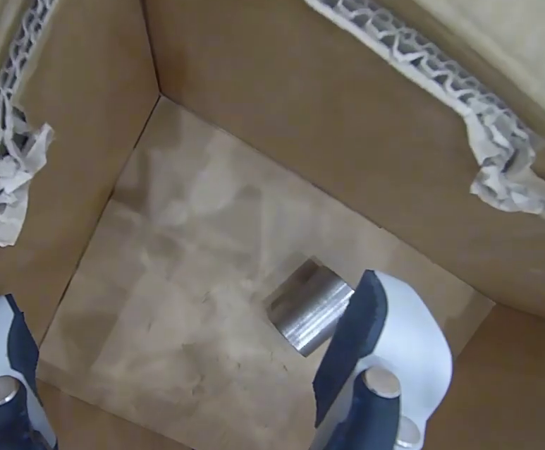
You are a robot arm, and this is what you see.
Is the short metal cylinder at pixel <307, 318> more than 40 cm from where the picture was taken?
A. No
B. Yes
A
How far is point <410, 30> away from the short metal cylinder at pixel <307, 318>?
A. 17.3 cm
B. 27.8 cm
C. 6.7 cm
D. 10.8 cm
A
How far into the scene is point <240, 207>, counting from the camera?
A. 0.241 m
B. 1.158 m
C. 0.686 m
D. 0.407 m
A
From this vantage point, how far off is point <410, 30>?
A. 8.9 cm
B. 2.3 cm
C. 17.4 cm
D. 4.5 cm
A
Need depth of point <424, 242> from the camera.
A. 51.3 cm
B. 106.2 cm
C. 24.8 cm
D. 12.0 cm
C
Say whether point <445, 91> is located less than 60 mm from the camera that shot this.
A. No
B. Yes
A
